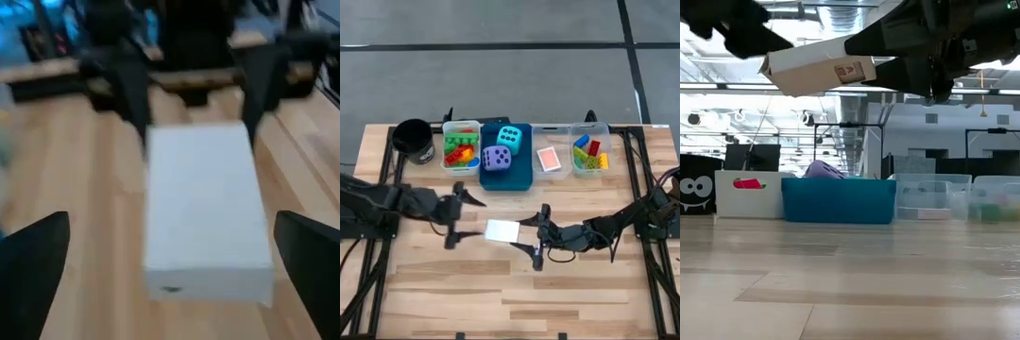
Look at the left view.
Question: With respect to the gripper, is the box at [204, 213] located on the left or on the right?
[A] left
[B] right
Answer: B

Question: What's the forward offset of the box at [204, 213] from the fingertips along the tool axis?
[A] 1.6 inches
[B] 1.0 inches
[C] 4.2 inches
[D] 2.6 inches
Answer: A

